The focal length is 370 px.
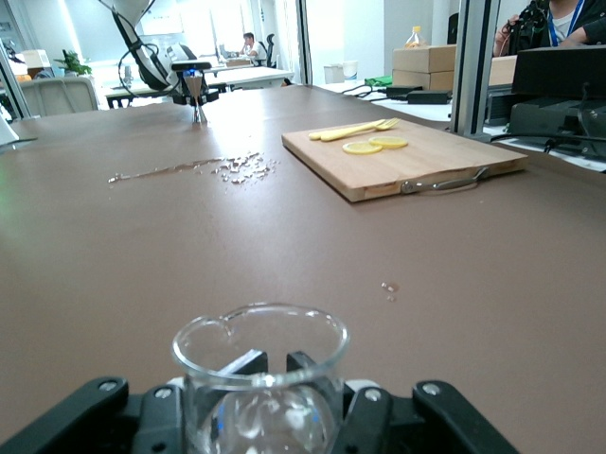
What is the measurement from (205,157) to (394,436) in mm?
617

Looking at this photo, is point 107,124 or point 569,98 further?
point 107,124

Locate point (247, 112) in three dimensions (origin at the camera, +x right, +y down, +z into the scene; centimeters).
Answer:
(-17.5, -35.3, 110.8)

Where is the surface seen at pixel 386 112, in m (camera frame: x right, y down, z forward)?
(0.201, -0.288, 0.904)

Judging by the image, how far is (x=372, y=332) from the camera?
8.88 inches

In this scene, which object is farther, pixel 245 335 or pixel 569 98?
pixel 569 98

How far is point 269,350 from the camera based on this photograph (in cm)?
17.6

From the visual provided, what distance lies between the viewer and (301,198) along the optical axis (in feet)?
1.436

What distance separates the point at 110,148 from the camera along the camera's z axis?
79.9 cm

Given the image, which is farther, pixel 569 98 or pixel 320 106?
pixel 320 106

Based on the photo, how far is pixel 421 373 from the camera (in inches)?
7.65

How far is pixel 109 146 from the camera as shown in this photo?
822mm

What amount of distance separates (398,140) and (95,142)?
0.736 meters

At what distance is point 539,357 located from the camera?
196 millimetres

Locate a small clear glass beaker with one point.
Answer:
(259, 377)

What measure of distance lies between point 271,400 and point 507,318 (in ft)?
0.598

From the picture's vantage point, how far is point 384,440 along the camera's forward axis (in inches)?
3.47

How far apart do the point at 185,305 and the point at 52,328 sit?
9.1cm
